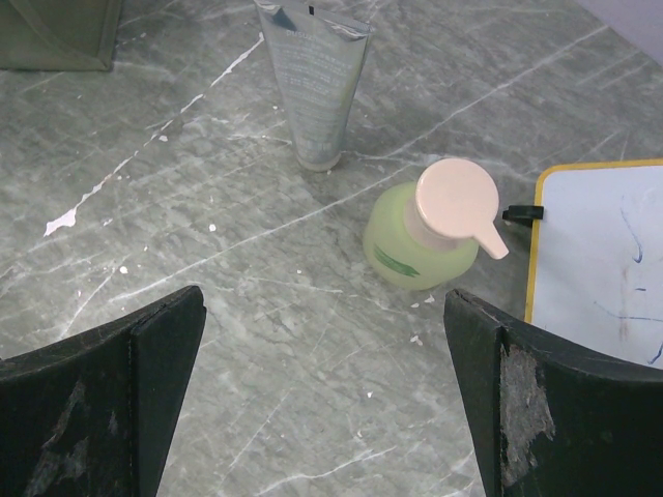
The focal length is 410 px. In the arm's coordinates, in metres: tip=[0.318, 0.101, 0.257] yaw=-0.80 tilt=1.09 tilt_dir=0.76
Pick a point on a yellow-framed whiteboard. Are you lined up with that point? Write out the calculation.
Yellow-framed whiteboard: at (601, 260)
Going straight down, the gripper lands at: (330, 317)
Offset right in the picture ≈ 0.238 m
Offset up in the picture ≈ 0.048 m
Picture right, in the arm's axes = (cos(yaw), sin(yaw)) = (cos(-0.80), sin(-0.80)) = (0.697, -0.717)
Picture up, in the arm's axes = (-sin(yaw), cos(yaw)) = (0.717, 0.697)
Move = offset right * picture right + offset up * picture up = 0.238 * (0.697, -0.717) + 0.048 * (0.717, 0.697) = (0.200, -0.137) m
Goal = tip + move = (0.318, 0.101) + (0.200, -0.137) = (0.518, -0.036) m
Distance to move = sqrt(0.200^2 + (-0.137)^2) = 0.242 m
Lined up (within 0.02 m)? 0.242 >= 0.02, so no
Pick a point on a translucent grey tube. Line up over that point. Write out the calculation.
Translucent grey tube: at (312, 84)
Going straight down, the gripper lands at: (330, 317)
Offset right in the picture ≈ -0.014 m
Offset up in the picture ≈ 0.159 m
Picture right, in the arm's axes = (cos(yaw), sin(yaw)) = (cos(-0.80), sin(-0.80)) = (0.697, -0.717)
Picture up, in the arm's axes = (-sin(yaw), cos(yaw)) = (0.717, 0.697)
Move = offset right * picture right + offset up * picture up = -0.014 * (0.697, -0.717) + 0.159 * (0.717, 0.697) = (0.104, 0.121) m
Goal = tip + move = (0.318, 0.101) + (0.104, 0.121) = (0.422, 0.222) m
Distance to move = sqrt(0.104^2 + 0.121^2) = 0.160 m
Lined up before moving (within 0.02 m)? 0.160 >= 0.02, so no
